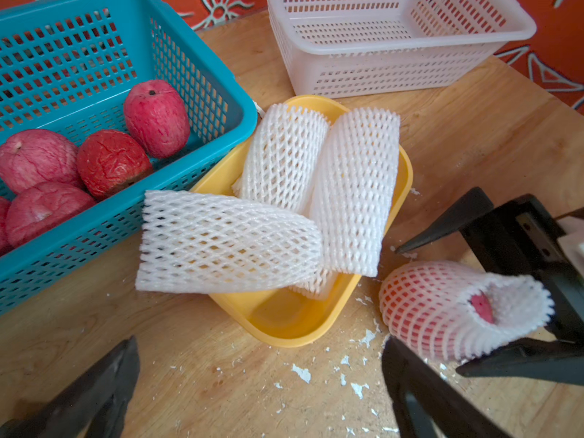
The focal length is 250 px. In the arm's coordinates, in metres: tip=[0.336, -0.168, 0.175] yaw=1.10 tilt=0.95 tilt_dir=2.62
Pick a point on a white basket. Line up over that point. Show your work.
White basket: pixel (381, 71)
Where the gripper would land: (250, 349)
Gap right in the image ≈ 0.178 m
Gap up in the image ≈ 0.324 m
Image right, in the arm's axes = (cos(yaw), sin(yaw)) = (cos(1.10), sin(1.10)) = (0.454, 0.891)
Image up, in the arm's axes = (-sin(yaw), cos(yaw)) = (-0.891, 0.454)
Move = gap right × image right + gap up × image up = 0.178 × (0.454, 0.891) + 0.324 × (-0.891, 0.454) = (-0.208, 0.306) m
New position = tip + move = (0.336, -0.168) + (-0.208, 0.306) = (0.128, 0.138) m
Distance to move = √((-0.208)² + 0.306²) = 0.370 m
Lined up already (within 0.02 m)? 0.370 ≥ 0.02, so no
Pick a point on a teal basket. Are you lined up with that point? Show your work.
Teal basket: pixel (58, 261)
Where the gripper would land: (250, 349)
Gap right in the image ≈ -0.165 m
Gap up in the image ≈ 0.063 m
Image right, in the arm's axes = (cos(yaw), sin(yaw)) = (cos(1.10), sin(1.10)) = (0.454, 0.891)
Image up, in the arm's axes = (-sin(yaw), cos(yaw)) = (-0.891, 0.454)
Move = gap right × image right + gap up × image up = -0.165 × (0.454, 0.891) + 0.063 × (-0.891, 0.454) = (-0.131, -0.118) m
New position = tip + move = (0.336, -0.168) + (-0.131, -0.118) = (0.205, -0.286) m
Distance to move = √((-0.131)² + (-0.118)²) = 0.176 m
Lined up (within 0.02 m)? 0.176 ≥ 0.02, so no
